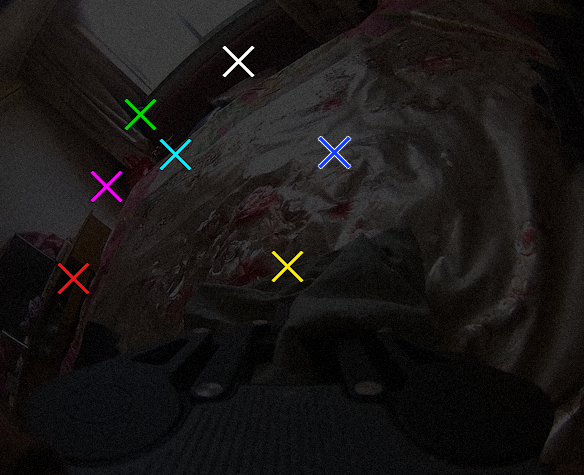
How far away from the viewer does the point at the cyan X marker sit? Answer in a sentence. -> The point at the cyan X marker is at a depth of 1.18 m.
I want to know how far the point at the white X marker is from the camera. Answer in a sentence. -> The point at the white X marker is at a depth of 1.70 m.
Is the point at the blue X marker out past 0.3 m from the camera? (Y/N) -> Y
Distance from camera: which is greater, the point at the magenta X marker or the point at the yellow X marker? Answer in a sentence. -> Of the point at the magenta X marker and the point at the yellow X marker, the camera is farther from the point at the magenta X marker.
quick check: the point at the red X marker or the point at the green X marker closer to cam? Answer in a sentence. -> Of the point at the red X marker and the point at the green X marker, the camera is closer to the point at the red X marker.
